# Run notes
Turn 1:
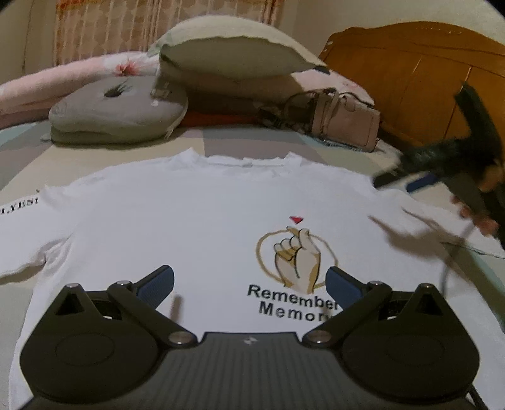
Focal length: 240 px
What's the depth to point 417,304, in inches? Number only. 2.6
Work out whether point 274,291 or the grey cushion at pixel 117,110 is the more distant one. grey cushion at pixel 117,110
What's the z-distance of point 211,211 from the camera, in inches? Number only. 9.8
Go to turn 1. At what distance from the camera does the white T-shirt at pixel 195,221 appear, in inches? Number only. 9.1
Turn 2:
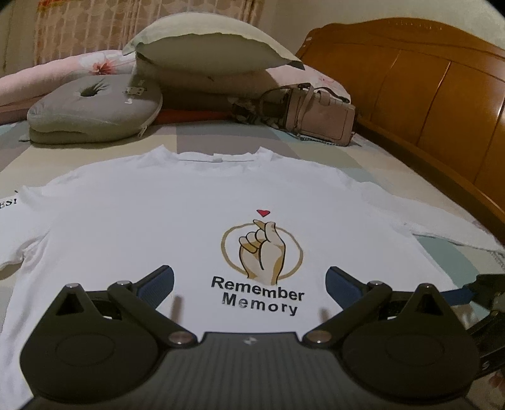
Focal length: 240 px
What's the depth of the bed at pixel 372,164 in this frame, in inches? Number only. 21.6
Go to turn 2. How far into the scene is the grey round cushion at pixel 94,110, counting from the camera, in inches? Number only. 13.3
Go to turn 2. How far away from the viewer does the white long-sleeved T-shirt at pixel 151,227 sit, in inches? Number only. 8.4
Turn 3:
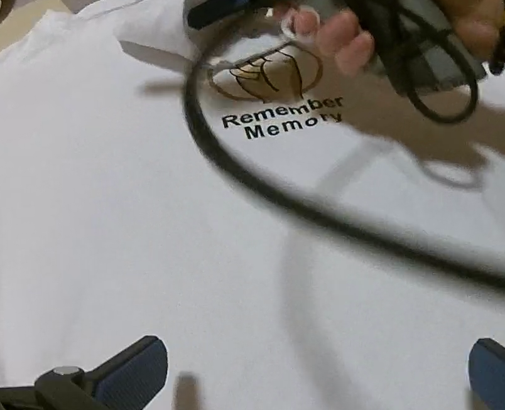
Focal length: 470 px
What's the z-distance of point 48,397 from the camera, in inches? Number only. 3.3
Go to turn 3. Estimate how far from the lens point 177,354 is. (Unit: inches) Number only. 7.0
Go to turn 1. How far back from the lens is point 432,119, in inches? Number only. 23.9
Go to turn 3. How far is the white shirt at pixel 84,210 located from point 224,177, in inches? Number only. 3.0
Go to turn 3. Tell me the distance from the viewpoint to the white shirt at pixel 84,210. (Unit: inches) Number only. 9.2
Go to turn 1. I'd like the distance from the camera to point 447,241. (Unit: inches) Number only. 10.9
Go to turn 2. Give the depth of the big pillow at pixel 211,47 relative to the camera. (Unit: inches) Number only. 17.2
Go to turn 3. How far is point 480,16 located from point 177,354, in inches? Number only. 8.2
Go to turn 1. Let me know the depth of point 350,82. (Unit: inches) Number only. 30.3
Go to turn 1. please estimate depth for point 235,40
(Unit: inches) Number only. 16.3
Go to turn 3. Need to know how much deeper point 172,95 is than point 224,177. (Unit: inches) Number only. 2.1
